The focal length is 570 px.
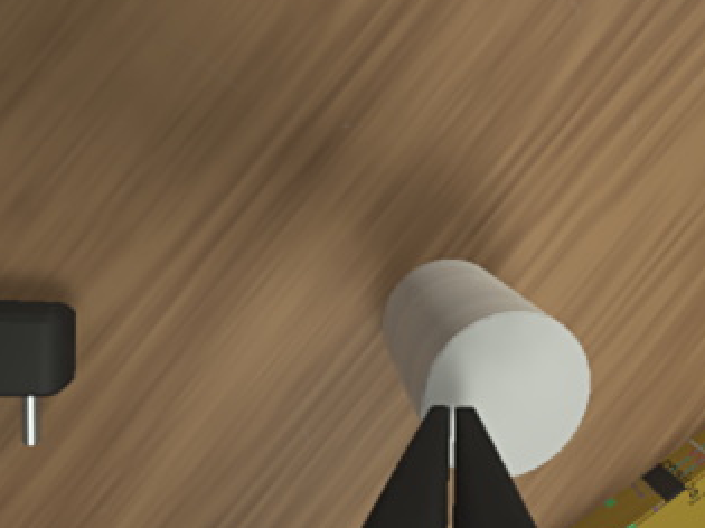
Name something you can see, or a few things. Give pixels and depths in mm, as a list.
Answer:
- cylinder (486, 359): 127 mm

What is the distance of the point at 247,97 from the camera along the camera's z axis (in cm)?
16.7

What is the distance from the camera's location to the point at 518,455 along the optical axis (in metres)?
0.134

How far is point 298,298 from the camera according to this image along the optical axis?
0.181 m

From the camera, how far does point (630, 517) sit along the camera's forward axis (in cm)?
19.8

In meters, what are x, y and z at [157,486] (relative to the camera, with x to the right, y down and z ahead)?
(-0.057, 0.069, 0.190)

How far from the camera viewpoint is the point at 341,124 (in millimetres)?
170

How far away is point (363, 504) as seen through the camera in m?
0.199

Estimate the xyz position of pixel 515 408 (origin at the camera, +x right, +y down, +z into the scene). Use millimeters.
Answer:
(40, 35, 131)

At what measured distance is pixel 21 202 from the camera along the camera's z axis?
0.552 ft

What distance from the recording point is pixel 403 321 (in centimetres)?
15.9
